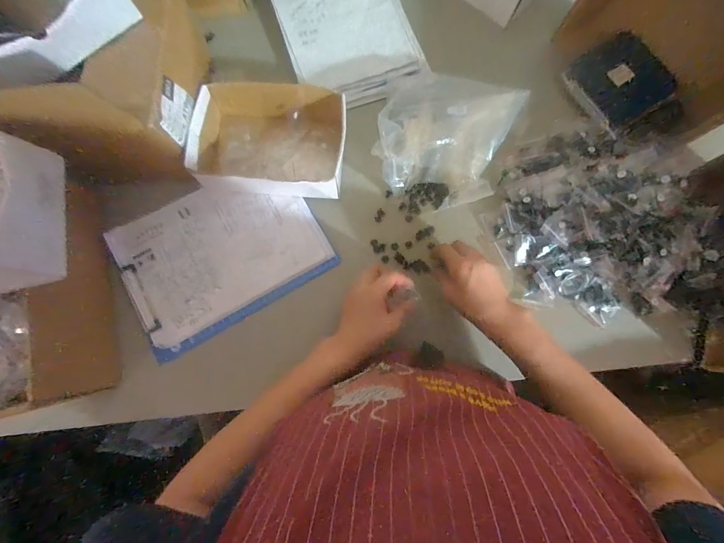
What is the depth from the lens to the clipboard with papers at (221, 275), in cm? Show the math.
Edges: (130, 301), (306, 201)
Real span parallel to the image plane ≈ 31.9 cm
Span in the image = √((306 - 130)² + (301 - 201)²) = 202 px
Focal length ≈ 310 px
Depth = focal length × real span / span in the image = 310 × 31.9 / 202 = 49.0 cm
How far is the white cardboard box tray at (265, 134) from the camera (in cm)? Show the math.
Edges: (186, 141), (345, 140)
Real span parallel to the image plane ≈ 25.8 cm
Span in the image = √((345 - 186)² + (141 - 140)²) = 159 px
Depth = focal length × real span / span in the image = 310 × 25.8 / 159 = 50.3 cm
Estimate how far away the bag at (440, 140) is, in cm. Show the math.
Edges: (378, 115), (505, 139)
Real span parallel to the image plane ≈ 20.2 cm
Span in the image = √((505 - 378)² + (139 - 115)²) = 129 px
Depth = focal length × real span / span in the image = 310 × 20.2 / 129 = 48.5 cm
